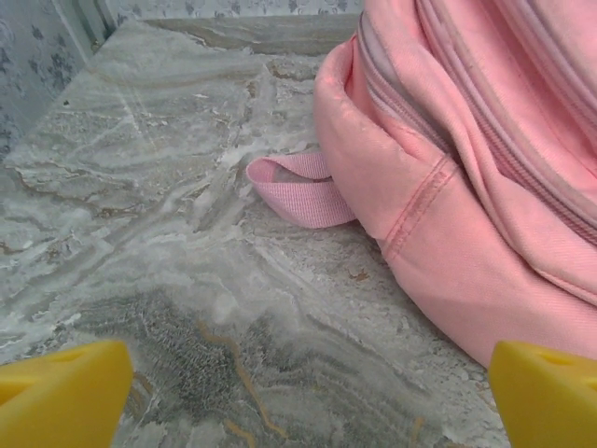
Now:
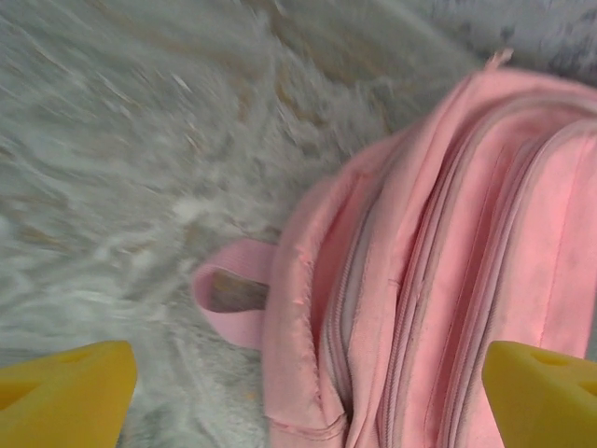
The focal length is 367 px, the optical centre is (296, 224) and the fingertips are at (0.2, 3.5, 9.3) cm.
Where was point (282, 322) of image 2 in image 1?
[331, 120]
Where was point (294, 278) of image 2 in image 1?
[325, 93]
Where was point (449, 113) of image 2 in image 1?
out of view
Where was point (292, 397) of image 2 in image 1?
[376, 163]
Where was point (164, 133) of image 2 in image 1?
[197, 123]
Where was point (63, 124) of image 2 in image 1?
[120, 144]
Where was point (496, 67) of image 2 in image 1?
out of view
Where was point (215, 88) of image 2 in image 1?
[226, 89]
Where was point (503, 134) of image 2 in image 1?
out of view
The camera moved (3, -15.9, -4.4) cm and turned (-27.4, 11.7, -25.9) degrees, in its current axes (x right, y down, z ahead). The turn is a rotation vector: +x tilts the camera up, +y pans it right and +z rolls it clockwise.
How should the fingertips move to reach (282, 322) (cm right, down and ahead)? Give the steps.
In image 1: (331, 120)
Lens distortion: small
Without the rotation = (331, 120) rotated by (27.4, -11.7, 25.9) degrees = (357, -91)
Shift in y = -91 - 322 = -413 px
Pixels from centre = -91 - 224 = -315 px
Depth = (focal length * move down - pixels from centre * move ahead) / shift = (367 * (-15.9) - (-315) * (-4.4)) / (-413) = (-5835.3 - 1386) / (-413) = -7221.3 / (-413) = 17.5 cm
Right of the camera = (x - centre x) * depth / focal length = (282 - 296) * 17.5 / 367 = -0.7 cm
Down from the camera = (y - centre y) * depth / focal length = (322 - 224) * 17.5 / 367 = 4.7 cm
From the fingertips = (right, down, depth) - fingertips = (-0.7, 4.7, 17.5) - (0.2, 3.5, 9.3) = (-0.9, 1.2, 8.2) cm
If I closed now, would that point be between the fingertips? no
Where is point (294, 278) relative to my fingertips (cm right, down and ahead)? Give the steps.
In image 1: (325, 93)
Lens distortion: small
Without the rotation = (325, 93) rotated by (27.4, -11.7, 25.9) degrees = (370, -137)
Shift in y = -137 - 278 = -415 px
Pixels from centre = -137 - 224 = -361 px
Depth = (focal length * move down - pixels from centre * move ahead) / shift = (367 * (-15.9) - (-361) * (-4.4)) / (-415) = (-5835.3 - 1588.4) / (-415) = -7423.7 / (-415) = 17.9 cm
Right of the camera = (x - centre x) * depth / focal length = (294 - 296) * 17.9 / 367 = -0.1 cm
Down from the camera = (y - centre y) * depth / focal length = (278 - 224) * 17.9 / 367 = 2.6 cm
From the fingertips = (right, down, depth) - fingertips = (-0.1, 2.6, 17.9) - (0.2, 3.5, 9.3) = (-0.3, -0.9, 8.6) cm
If I closed now, would that point be between the fingertips? no
